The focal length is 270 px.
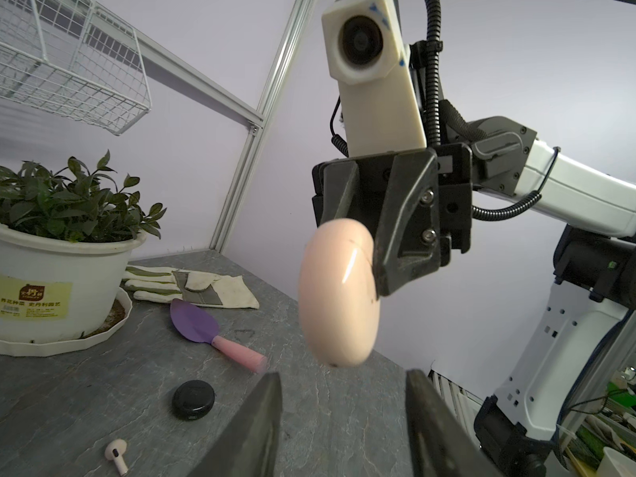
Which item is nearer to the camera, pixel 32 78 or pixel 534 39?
pixel 32 78

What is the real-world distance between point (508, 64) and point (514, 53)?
0.027 meters

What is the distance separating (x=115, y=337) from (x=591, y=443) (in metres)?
1.046

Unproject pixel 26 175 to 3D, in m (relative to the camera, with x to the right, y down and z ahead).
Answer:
(-0.319, -0.065, 0.320)

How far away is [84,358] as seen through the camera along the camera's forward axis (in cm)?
36.7

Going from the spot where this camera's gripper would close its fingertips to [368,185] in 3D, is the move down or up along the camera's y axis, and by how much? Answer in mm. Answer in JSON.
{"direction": "up", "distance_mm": 80}

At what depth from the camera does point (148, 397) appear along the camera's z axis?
0.352m

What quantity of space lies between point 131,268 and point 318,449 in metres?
0.468

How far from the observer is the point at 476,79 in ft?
2.068

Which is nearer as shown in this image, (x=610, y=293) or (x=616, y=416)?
(x=610, y=293)

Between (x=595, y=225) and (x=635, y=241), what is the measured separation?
5.6cm

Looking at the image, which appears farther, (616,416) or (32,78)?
(616,416)

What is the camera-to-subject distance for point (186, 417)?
341 millimetres

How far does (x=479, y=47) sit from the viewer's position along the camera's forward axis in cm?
62.4

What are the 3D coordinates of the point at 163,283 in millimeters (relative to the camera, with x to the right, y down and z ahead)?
(-303, 83, 559)

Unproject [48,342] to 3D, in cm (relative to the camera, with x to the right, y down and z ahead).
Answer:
(-32.5, 11.8, 35.4)

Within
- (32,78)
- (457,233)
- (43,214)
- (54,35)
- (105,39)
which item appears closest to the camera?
(457,233)

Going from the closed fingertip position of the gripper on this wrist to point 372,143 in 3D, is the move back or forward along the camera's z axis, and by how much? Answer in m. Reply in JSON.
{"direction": "forward", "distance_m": 0.065}

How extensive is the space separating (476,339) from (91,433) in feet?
2.455

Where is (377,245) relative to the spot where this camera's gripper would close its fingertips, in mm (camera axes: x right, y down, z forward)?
(16, -47, 7)

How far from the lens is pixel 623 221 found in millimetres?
278

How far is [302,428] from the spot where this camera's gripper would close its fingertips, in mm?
367

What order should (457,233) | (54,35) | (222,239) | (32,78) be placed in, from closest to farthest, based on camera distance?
(457,233) < (32,78) < (54,35) < (222,239)

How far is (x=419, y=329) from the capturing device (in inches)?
28.21

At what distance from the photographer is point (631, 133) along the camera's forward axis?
0.537 metres

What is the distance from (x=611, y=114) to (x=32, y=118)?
3.543 ft

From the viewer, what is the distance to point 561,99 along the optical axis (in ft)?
1.890
